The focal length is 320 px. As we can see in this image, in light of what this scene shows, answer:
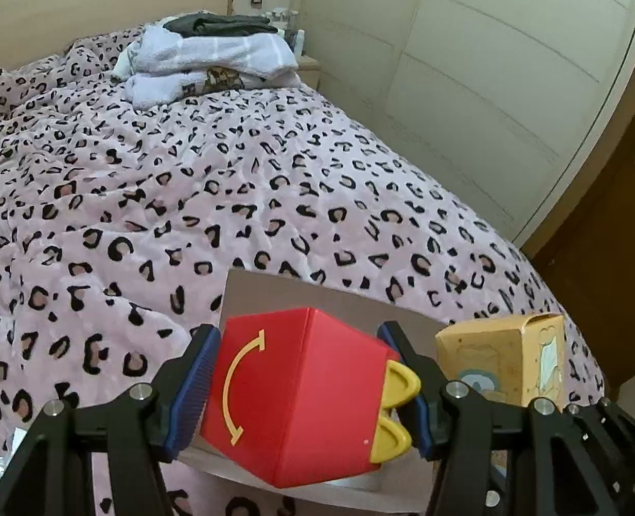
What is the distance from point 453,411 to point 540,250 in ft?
5.296

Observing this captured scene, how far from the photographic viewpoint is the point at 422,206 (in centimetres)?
54.6

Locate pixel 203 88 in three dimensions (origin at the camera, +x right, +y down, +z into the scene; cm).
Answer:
(-29.4, -44.1, 69.9)

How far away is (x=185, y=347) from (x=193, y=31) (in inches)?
29.74

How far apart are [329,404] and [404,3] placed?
1410 mm

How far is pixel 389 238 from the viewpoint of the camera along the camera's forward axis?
46.5cm

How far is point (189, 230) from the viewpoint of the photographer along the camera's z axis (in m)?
0.408

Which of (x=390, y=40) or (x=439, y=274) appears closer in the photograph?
(x=439, y=274)

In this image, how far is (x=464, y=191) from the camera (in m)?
1.125

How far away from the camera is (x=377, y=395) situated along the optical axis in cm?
8.0

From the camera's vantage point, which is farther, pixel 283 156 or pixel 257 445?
pixel 283 156

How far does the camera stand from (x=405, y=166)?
646 mm

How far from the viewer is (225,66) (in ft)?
2.272

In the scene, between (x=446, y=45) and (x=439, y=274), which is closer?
(x=439, y=274)

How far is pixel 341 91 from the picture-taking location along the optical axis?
142.4 centimetres

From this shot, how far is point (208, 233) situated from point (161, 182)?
13.6 cm

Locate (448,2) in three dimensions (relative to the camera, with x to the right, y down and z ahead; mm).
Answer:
(502, -921, 800)

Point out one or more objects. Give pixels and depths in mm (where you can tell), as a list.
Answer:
- open white cardboard box [334, 303]: 168 mm
- red box [293, 395]: 75 mm
- leopard-print bedspread [153, 189]: 432 mm
- headboard [67, 9]
